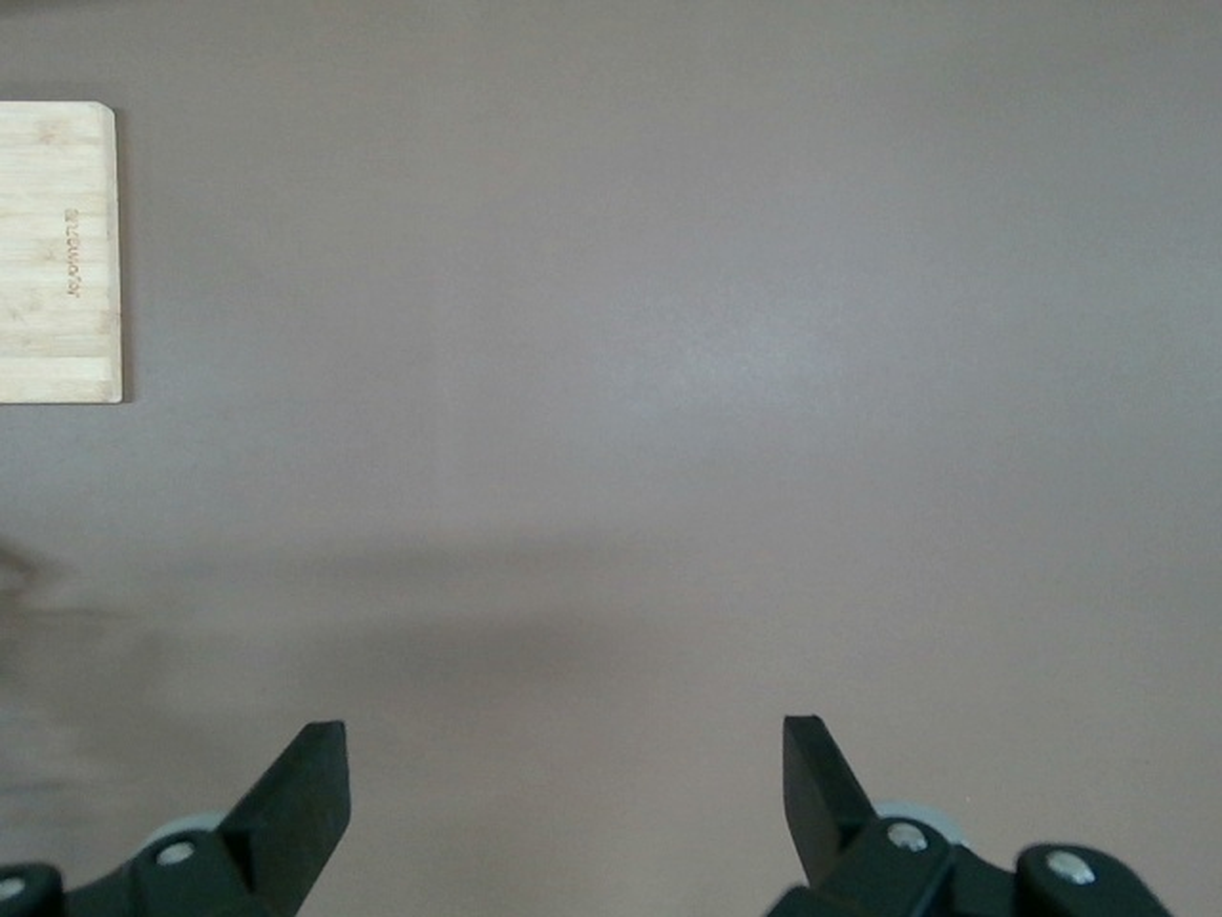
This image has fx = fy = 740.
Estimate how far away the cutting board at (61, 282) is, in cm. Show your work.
Actual span ≈ 24.1 cm
Opposite edges: (61, 102), (61, 402)
Apparent span = 402 - 102 = 300 px
Depth = focal length * actual span / apparent span = 740 * 24.1 / 300 = 59.4 cm
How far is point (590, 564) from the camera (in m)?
0.61
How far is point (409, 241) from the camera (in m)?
0.60
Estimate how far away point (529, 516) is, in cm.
61.2
